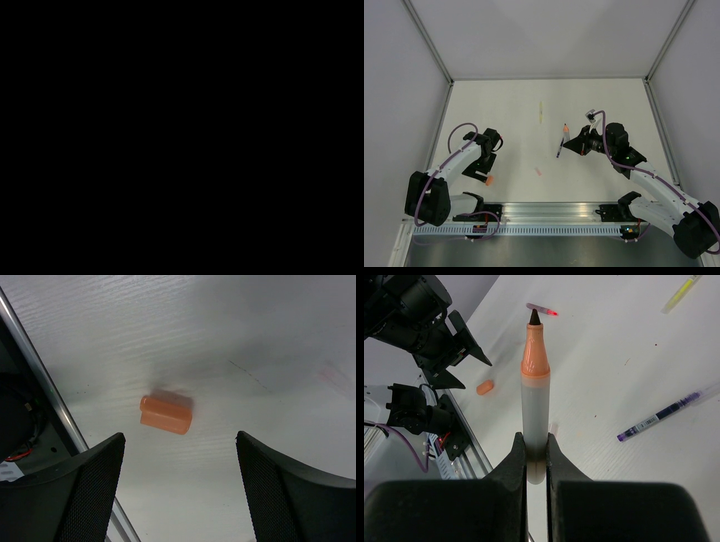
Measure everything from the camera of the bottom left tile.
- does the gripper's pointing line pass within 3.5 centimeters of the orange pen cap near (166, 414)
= Yes
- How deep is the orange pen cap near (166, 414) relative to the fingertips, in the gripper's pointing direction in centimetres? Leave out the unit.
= 2.8
